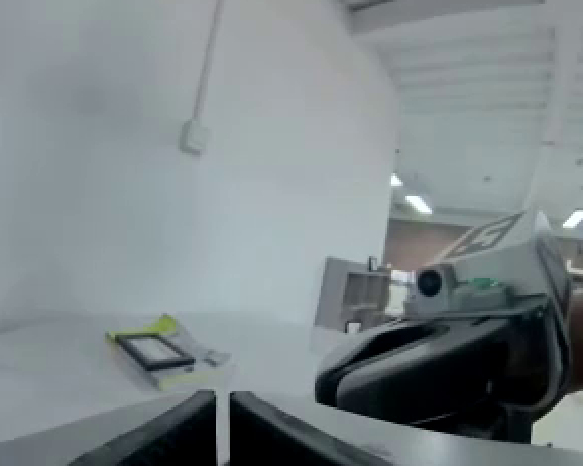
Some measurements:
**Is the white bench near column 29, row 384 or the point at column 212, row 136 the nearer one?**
The white bench near column 29, row 384

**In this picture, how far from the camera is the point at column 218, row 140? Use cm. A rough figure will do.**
101 centimeters

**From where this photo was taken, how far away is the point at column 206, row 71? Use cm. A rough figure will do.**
93 centimeters

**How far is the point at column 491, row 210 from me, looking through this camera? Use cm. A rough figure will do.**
529 centimeters

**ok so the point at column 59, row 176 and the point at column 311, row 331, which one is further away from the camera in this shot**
The point at column 311, row 331

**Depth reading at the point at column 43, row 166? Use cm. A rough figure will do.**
57 centimeters

